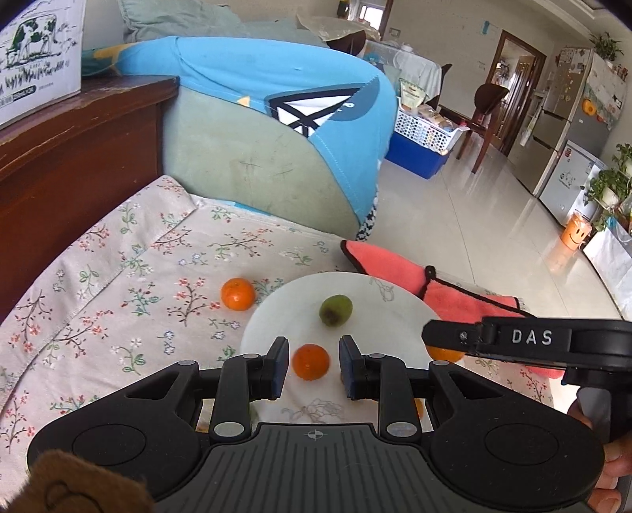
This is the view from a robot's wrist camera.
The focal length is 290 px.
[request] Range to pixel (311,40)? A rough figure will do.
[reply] Roughly 50 inches.
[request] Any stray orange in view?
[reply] yes
